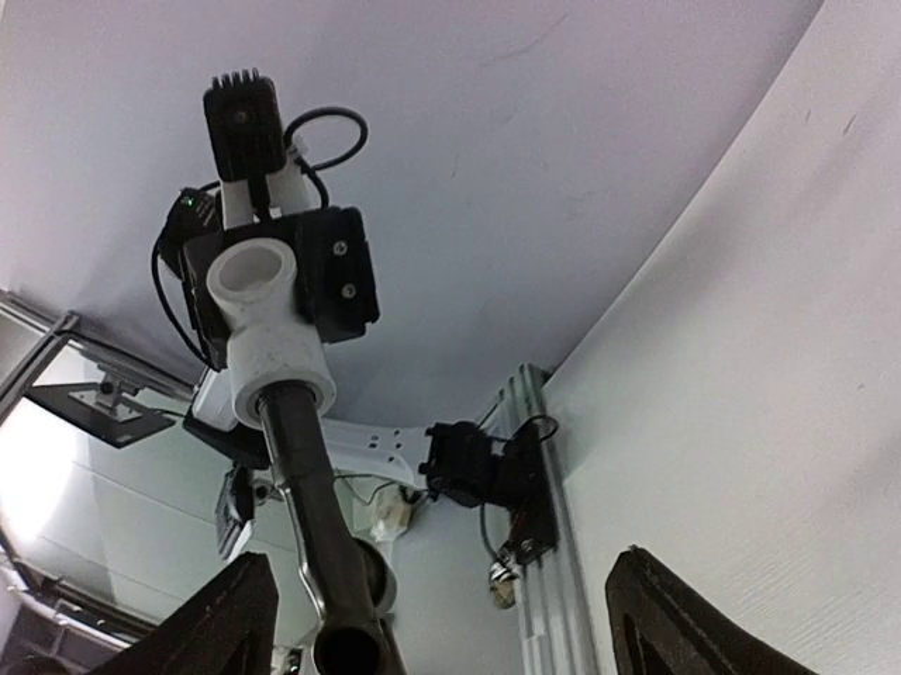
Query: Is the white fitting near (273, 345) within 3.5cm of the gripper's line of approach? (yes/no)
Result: No.
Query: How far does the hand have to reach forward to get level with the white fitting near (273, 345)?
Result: The white fitting near (273, 345): 3.1in.
